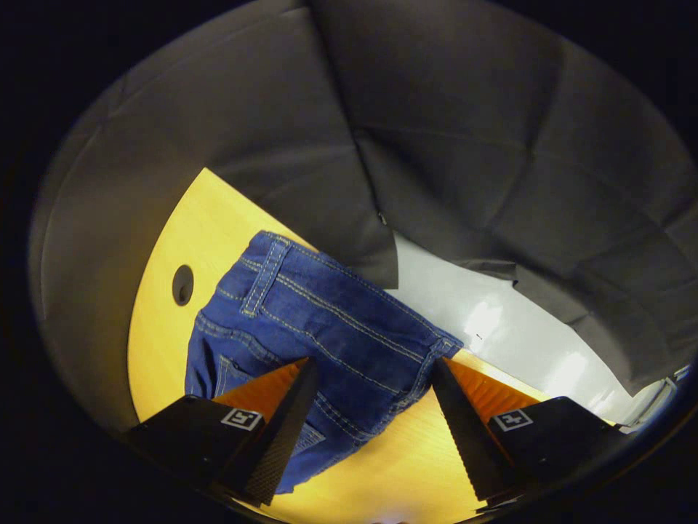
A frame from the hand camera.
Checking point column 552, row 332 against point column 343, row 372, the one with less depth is point column 343, row 372.
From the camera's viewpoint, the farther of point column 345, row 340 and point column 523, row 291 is point column 523, row 291.
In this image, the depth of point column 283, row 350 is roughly 0.161 metres.
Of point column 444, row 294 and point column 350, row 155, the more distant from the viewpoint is point column 444, row 294.
